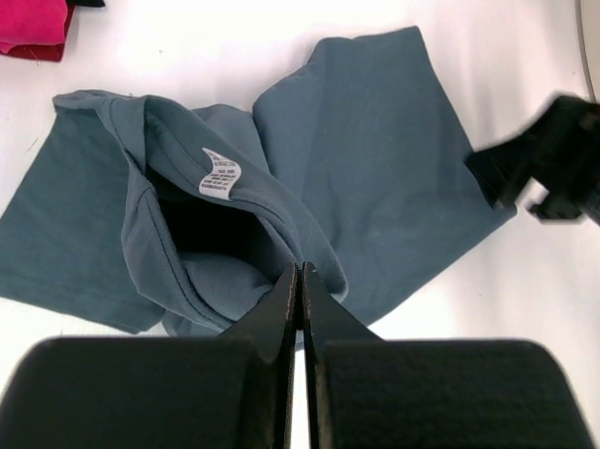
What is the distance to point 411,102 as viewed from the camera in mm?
430

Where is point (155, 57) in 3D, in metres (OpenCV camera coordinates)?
(-0.143, -0.165, 0.381)

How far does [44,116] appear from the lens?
13.98 inches

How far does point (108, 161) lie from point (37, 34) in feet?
0.374

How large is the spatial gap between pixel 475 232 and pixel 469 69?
0.644 ft

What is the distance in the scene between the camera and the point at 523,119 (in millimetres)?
464

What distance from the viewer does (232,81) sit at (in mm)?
395

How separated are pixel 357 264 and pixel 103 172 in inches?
10.23

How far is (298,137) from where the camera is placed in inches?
14.63

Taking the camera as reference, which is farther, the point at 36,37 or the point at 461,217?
the point at 461,217

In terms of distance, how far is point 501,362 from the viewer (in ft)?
0.106

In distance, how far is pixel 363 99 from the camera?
413 mm

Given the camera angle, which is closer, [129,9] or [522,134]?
[522,134]

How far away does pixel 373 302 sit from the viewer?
1.303ft

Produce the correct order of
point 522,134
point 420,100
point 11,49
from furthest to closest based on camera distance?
point 420,100 → point 11,49 → point 522,134

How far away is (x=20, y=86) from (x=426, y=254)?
42.7 cm

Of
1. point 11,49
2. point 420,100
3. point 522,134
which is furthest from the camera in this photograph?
point 420,100

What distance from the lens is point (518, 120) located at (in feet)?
1.516

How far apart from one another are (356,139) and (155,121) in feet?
0.775

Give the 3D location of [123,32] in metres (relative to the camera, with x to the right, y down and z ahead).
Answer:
(-0.173, -0.189, 0.377)

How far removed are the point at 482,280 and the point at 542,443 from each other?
44.4cm

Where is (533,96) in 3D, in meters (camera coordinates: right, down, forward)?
(0.288, -0.158, 0.471)
